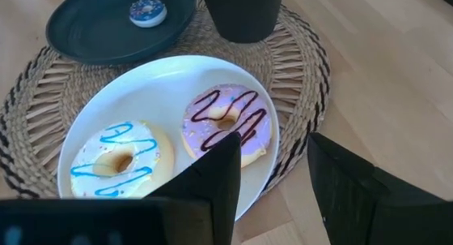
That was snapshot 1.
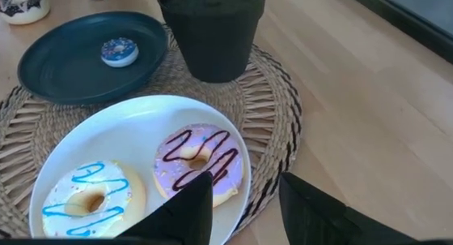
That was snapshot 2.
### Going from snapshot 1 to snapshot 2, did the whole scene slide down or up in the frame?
down

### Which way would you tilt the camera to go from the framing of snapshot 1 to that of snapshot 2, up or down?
up

